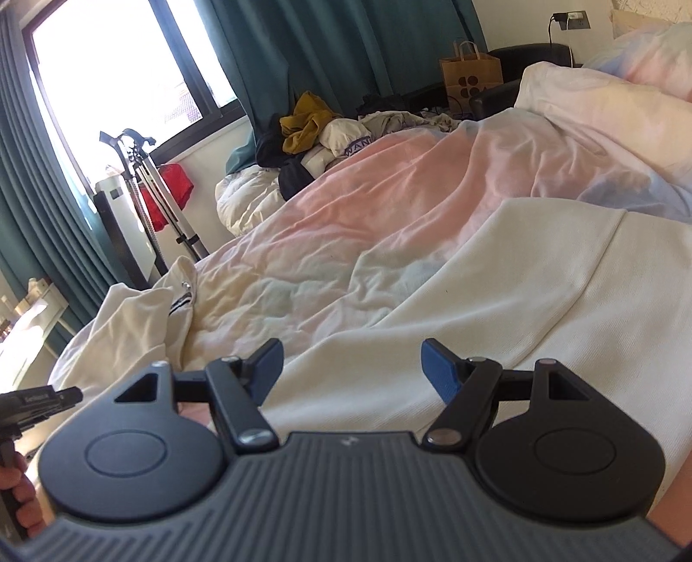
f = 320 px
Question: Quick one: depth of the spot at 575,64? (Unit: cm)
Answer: 95.5 cm

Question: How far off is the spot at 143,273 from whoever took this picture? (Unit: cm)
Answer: 81.5 cm

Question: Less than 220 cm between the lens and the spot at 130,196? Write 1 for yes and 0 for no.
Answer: 1

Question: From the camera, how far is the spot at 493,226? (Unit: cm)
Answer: 29.4 cm

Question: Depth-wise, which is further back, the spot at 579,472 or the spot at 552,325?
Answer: the spot at 552,325

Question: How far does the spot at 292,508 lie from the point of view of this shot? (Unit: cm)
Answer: 3.9 cm

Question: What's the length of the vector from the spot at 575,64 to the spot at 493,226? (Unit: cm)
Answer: 139.1 cm

